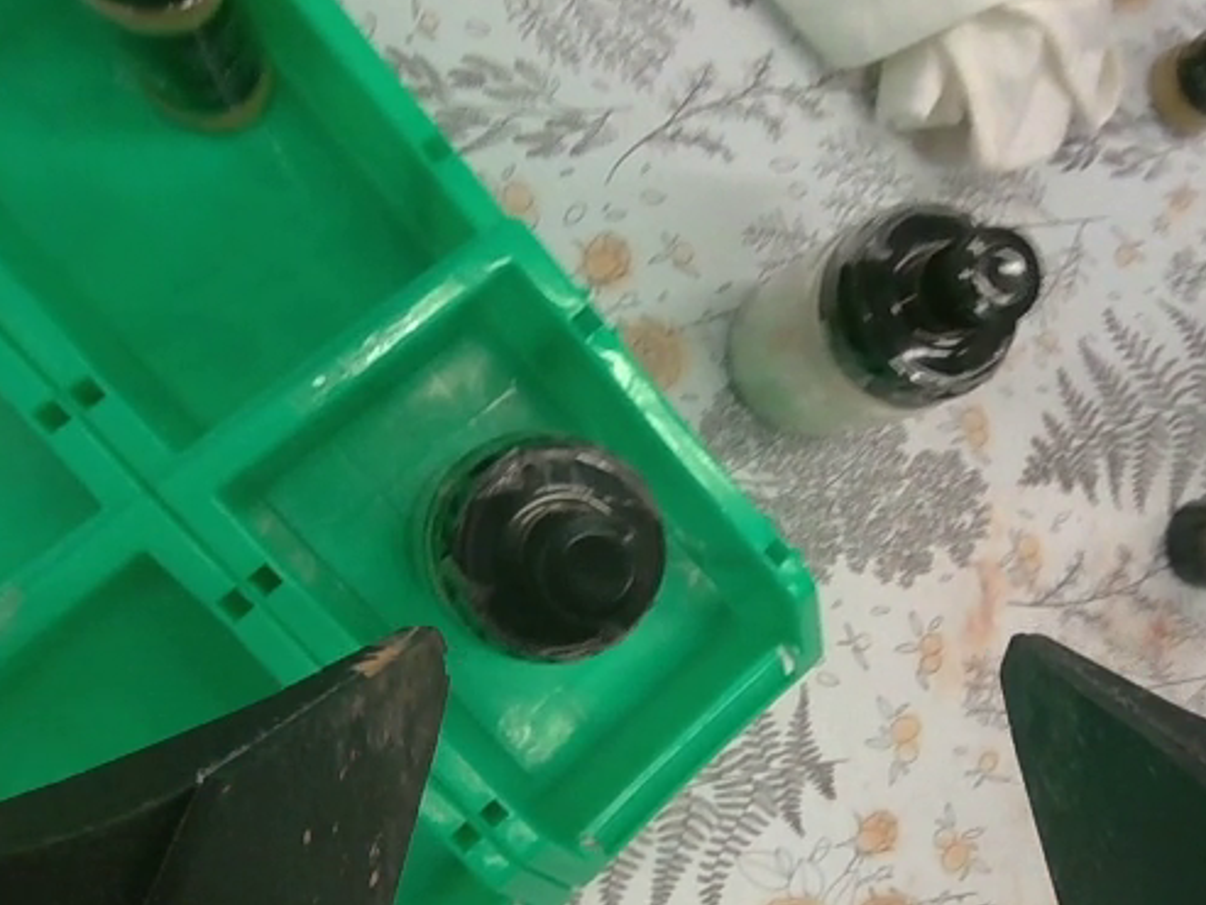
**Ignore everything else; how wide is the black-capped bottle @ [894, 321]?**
around 6 cm

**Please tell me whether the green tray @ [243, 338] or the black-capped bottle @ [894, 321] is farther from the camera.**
the green tray

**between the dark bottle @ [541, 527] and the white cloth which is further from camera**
the white cloth

